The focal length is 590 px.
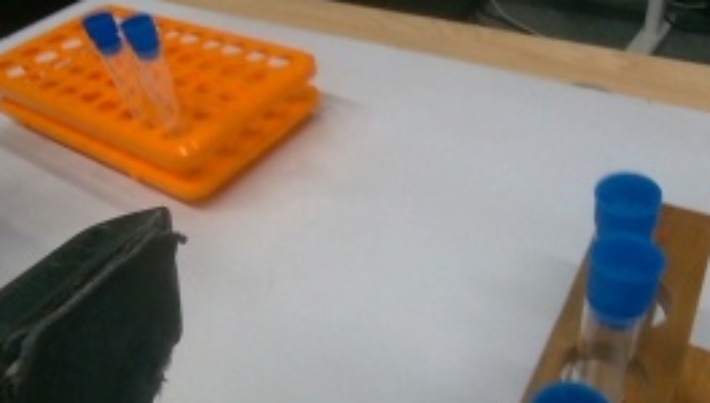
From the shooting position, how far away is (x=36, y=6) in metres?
1.218

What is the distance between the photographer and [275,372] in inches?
10.57

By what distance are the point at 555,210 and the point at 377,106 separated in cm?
15.9

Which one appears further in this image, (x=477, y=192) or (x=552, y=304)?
(x=477, y=192)

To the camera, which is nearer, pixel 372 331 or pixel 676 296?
pixel 676 296

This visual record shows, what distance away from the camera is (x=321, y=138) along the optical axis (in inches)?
15.87

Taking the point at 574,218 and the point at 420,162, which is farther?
the point at 420,162

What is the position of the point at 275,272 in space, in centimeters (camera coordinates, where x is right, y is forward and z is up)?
(-4.1, 31.5, -3.8)

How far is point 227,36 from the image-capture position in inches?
16.90

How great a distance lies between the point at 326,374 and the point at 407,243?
8.6cm

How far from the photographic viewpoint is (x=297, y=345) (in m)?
0.277

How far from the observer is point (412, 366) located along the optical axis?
0.259m

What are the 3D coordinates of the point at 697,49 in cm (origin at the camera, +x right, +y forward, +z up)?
(95.4, 155.0, 42.2)

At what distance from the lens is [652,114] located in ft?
1.207

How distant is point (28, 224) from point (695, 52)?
5.540 feet

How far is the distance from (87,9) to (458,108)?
0.456 metres

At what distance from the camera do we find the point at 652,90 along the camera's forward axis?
16.56 inches

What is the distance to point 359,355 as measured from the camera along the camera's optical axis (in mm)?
267

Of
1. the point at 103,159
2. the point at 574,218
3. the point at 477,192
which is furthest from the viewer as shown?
the point at 103,159

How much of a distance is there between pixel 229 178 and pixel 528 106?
20.6 cm

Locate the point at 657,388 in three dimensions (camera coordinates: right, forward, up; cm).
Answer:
(7.8, 14.5, -4.8)

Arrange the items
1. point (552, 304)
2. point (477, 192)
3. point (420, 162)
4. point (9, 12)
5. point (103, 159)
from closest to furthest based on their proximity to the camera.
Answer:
point (552, 304) < point (477, 192) < point (420, 162) < point (103, 159) < point (9, 12)

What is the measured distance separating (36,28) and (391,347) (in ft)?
1.841
